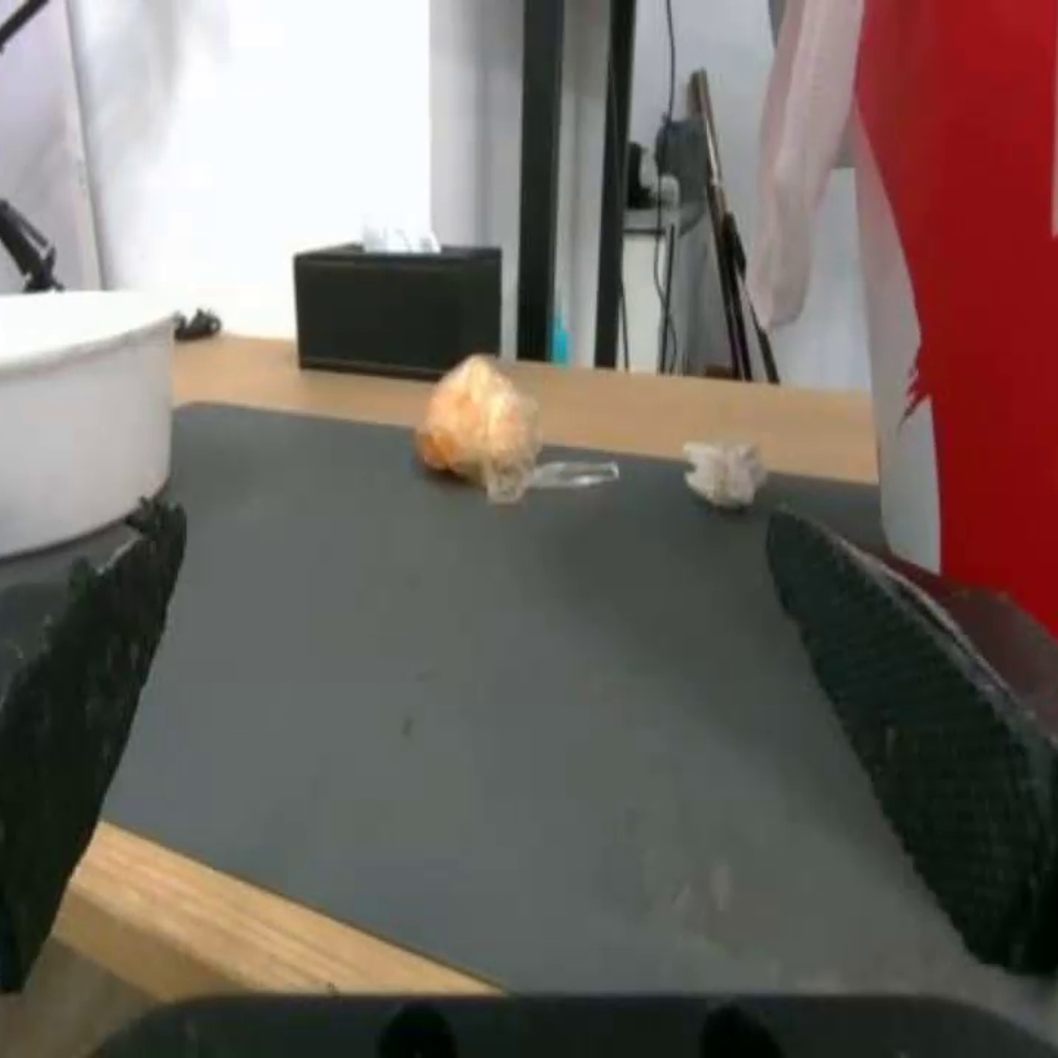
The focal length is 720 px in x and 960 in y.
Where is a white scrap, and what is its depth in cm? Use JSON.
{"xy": [726, 475], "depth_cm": 44.6}
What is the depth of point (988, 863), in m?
0.079
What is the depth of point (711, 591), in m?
0.367
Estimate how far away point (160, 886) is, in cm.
22.3
